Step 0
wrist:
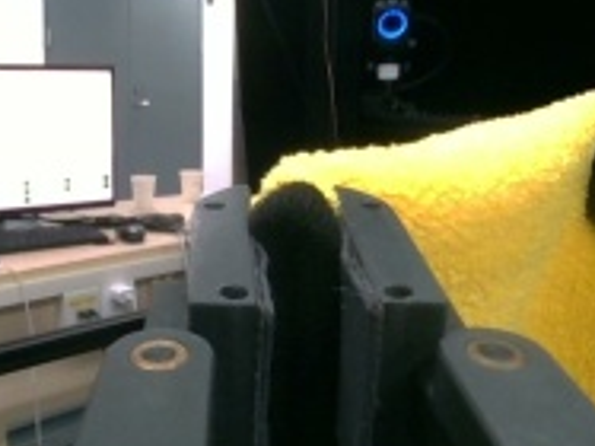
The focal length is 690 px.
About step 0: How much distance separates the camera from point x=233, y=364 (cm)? Point x=233, y=364 is at a depth of 8 cm.
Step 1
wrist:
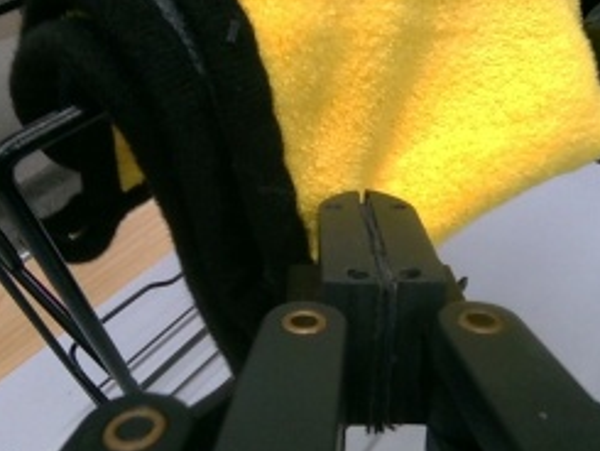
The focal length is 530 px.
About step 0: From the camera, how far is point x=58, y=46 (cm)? Along the camera's viewing axis, point x=58, y=46 is 420 cm out.
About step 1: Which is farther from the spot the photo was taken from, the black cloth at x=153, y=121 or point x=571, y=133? Between point x=571, y=133 and the black cloth at x=153, y=121, the one that lies farther from the camera is point x=571, y=133.
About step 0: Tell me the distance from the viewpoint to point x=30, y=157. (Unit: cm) Point x=30, y=157 lies at roughly 157 cm from the camera.
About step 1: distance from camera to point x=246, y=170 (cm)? The distance from the camera to point x=246, y=170 comes out to 10 cm.
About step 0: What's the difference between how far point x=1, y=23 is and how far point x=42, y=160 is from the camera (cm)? Point x=1, y=23 is more remote from the camera than point x=42, y=160 by 230 cm.
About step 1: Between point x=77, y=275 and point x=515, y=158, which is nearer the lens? Out of point x=515, y=158 and point x=77, y=275, closest to the camera is point x=515, y=158.
